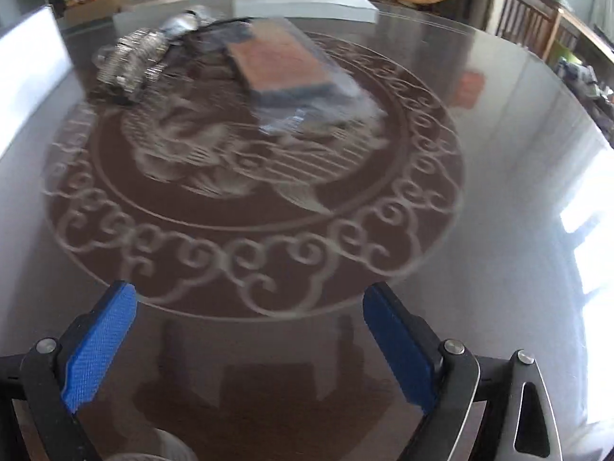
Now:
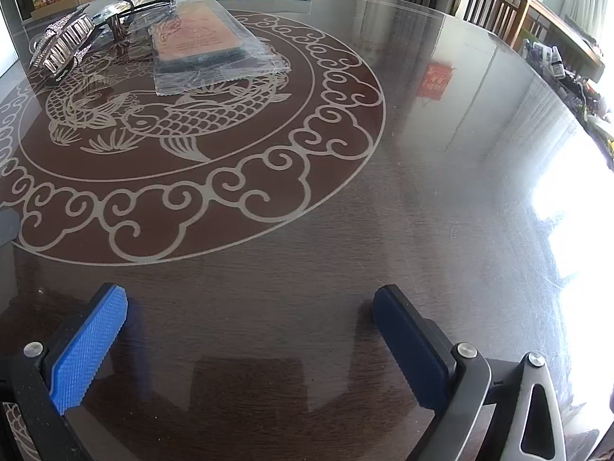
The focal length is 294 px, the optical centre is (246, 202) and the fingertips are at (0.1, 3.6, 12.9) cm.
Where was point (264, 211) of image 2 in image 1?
[383, 264]
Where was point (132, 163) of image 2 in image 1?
[250, 211]
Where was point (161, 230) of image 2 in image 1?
[296, 284]
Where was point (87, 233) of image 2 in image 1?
[213, 286]
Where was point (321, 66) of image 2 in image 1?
[406, 107]
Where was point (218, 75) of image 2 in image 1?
[316, 113]
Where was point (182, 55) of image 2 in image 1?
[276, 86]
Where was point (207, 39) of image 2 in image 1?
[295, 69]
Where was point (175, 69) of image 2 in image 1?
[272, 103]
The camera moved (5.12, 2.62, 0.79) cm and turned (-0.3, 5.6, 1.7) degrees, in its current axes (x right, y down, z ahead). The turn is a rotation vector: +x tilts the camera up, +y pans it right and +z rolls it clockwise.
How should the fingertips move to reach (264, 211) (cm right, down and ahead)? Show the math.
In image 1: (383, 264)
Lens distortion: too large to triangulate
Estimated depth ≈ 14.0 cm
Right of the camera = (x - centre x) * depth / focal length = (264 - 246) * 14.0 / 294 = 0.9 cm
Down from the camera = (y - centre y) * depth / focal length = (211 - 202) * 14.0 / 294 = 0.4 cm
From the fingertips = (right, down, depth) - fingertips = (0.9, 0.4, 14.0) - (0.1, 3.6, 12.9) = (0.8, -3.2, 1.1) cm
Between the fingers? no
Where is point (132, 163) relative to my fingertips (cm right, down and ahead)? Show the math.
In image 1: (250, 211)
Lens distortion: too large to triangulate
Estimated depth ≈ 15.9 cm
Right of the camera ≈ -6.5 cm
Down from the camera ≈ -2.3 cm
From the fingertips = (right, down, depth) - fingertips = (-6.5, -2.3, 15.9) - (0.1, 3.6, 12.9) = (-6.6, -5.9, 3.0) cm
Between the fingers? no
